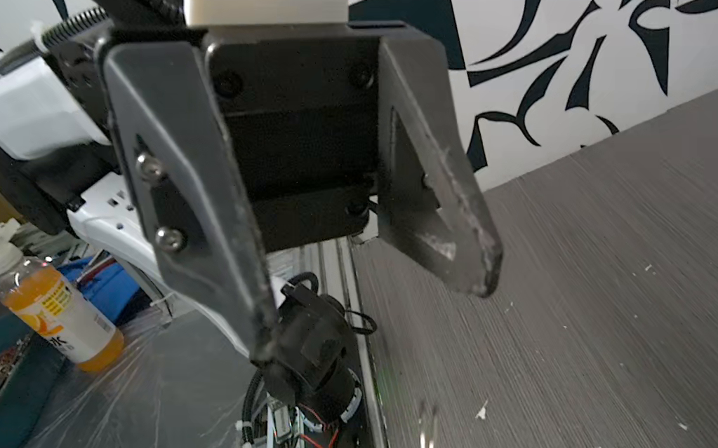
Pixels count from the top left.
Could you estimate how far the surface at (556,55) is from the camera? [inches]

26.9 inches

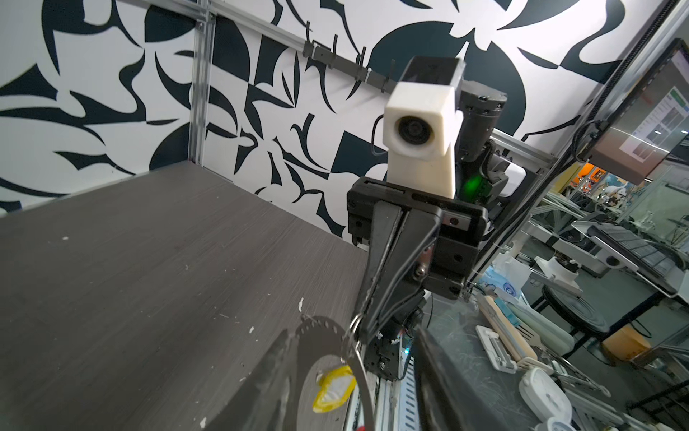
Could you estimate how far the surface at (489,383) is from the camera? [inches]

21.3 inches

